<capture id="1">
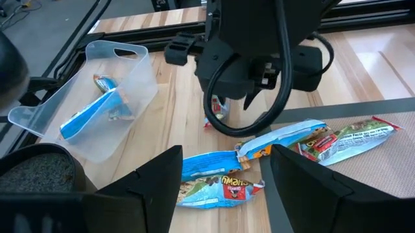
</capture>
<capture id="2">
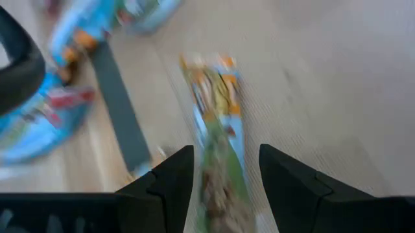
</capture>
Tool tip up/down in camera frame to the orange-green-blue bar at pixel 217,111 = up
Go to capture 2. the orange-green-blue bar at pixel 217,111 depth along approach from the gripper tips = 0.7 in
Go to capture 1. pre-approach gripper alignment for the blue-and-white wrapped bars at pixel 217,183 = left 0.0 in / down 4.3 in
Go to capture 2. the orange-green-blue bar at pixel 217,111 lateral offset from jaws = left 0.2 in
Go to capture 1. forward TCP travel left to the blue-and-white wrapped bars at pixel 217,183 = 4.7 in
